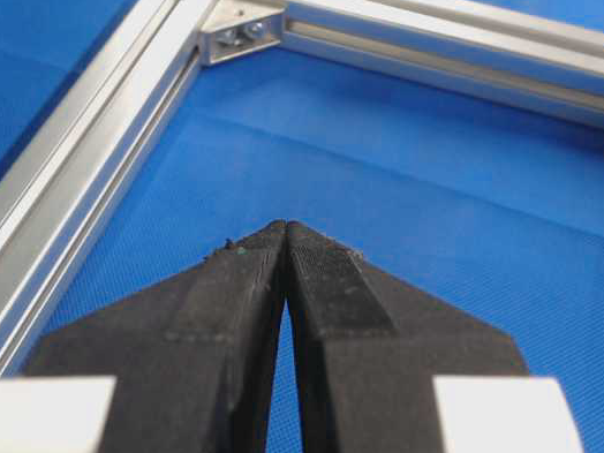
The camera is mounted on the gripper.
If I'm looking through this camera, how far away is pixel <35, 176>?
roughly 0.256 m
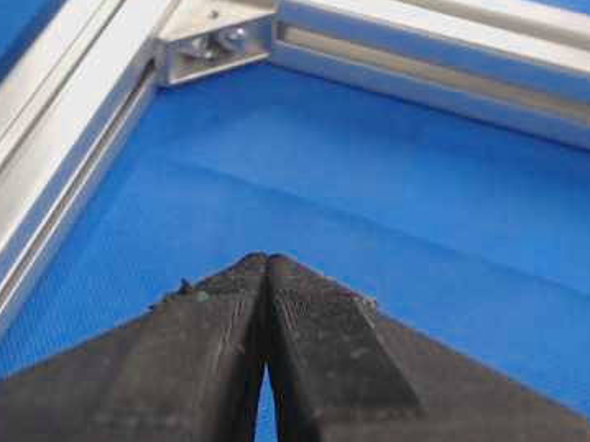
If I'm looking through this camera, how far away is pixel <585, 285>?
roughly 0.291 m
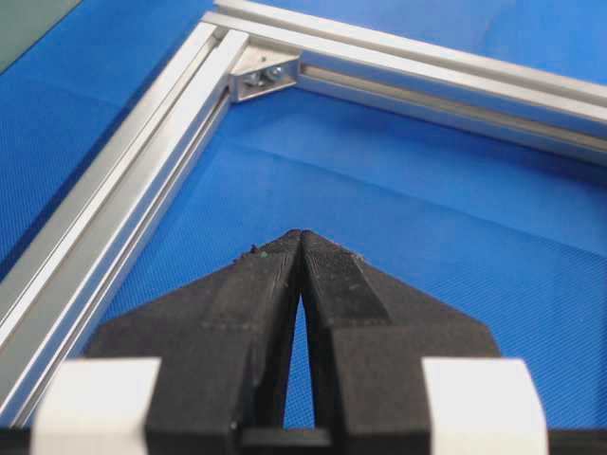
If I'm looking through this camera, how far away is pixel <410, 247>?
roughly 0.273 m
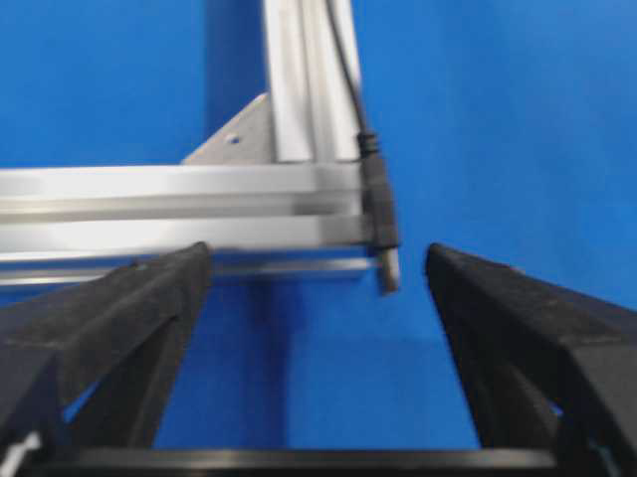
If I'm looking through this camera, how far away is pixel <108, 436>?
roughly 0.111 m
